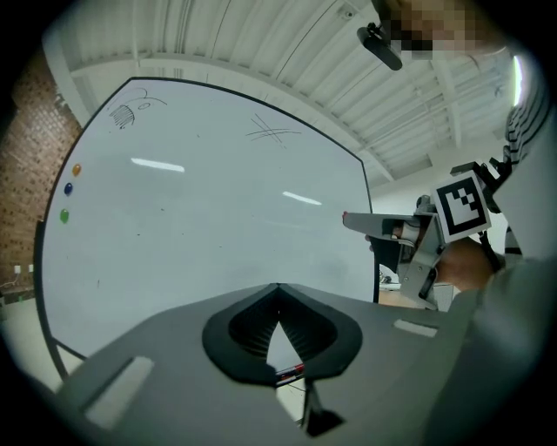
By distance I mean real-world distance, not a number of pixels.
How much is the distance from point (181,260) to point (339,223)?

The distance is about 48.1 centimetres.

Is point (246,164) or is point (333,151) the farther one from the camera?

Farther: point (333,151)

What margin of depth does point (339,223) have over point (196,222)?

The gap is 20.9 centimetres.

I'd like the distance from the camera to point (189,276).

Close to 21.8 centimetres.

